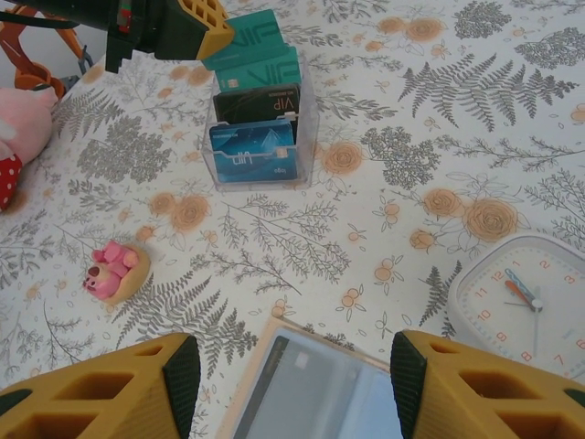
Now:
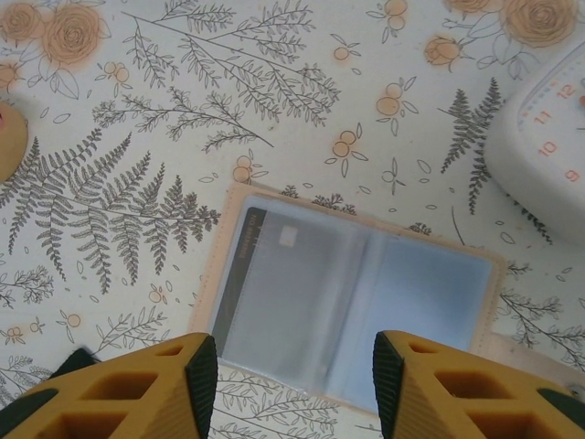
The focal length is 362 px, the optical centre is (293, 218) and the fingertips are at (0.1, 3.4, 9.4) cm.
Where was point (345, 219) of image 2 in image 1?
[343, 352]
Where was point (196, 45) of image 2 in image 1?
[261, 224]
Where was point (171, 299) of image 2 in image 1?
[213, 400]
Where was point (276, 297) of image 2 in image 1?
[287, 407]
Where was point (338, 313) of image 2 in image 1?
[332, 428]
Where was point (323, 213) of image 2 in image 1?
[329, 346]
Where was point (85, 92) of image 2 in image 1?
[189, 247]
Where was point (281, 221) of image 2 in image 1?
[298, 349]
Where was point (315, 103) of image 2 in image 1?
[333, 268]
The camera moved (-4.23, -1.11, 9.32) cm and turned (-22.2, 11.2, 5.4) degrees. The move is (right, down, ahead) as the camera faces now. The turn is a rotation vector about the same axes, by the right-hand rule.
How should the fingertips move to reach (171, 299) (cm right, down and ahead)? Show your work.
Match in image 1: (213, 400)
Lens distortion: small
Corrected for the turn = (213, 400) rotated by (22.2, -11.2, -5.4) degrees = (158, 261)
Disparity in y = 261 − 299 = -38 px
Pixels from centre = 261 − 218 = 43 px
Depth = (focal length × move down − pixels from centre × move ahead) ÷ disparity = (362 × (-1.11) − 43 × 9.32) ÷ (-38) = (-401.82 − 400.76) ÷ (-38) = -802.58 ÷ (-38) = 21.1 cm
Right of the camera = (x − centre x) × depth ÷ focal length = (171 − 293) × 21.1 ÷ 362 = -7.1 cm
Down from the camera = (y − centre y) × depth ÷ focal length = (299 − 218) × 21.1 ÷ 362 = 4.7 cm
Offset = (right, down, depth) − fingertips = (-7.1, 4.7, 21.1) − (0.1, 3.4, 9.4) = (-7.2, 1.3, 11.7) cm
Would the fingertips close on that exact spot? no
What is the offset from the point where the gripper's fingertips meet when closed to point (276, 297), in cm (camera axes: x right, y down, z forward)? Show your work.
Match in image 1: (287, 407)
Lens distortion: small
Corrected for the turn = (287, 407) rotated by (22.2, -11.2, -5.4) degrees = (229, 257)
Disparity in x = 229 − 276 = -47 px
Pixels from centre = 229 − 293 = -64 px
Depth = (focal length × move right − pixels from centre × move ahead) ÷ disparity = (362 × (-4.23) − (-64) × 9.32) ÷ (-47) = (-1531.26 − (-596.48)) ÷ (-47) = -934.78 ÷ (-47) = 19.9 cm
Right of the camera = (x − centre x) × depth ÷ focal length = (276 − 293) × 19.9 ÷ 362 = -0.9 cm
Down from the camera = (y − centre y) × depth ÷ focal length = (297 − 218) × 19.9 ÷ 362 = 4.3 cm
Offset = (right, down, depth) − fingertips = (-0.9, 4.3, 19.9) − (0.1, 3.4, 9.4) = (-1.0, 0.9, 10.5) cm
Would the fingertips close on that exact spot? no
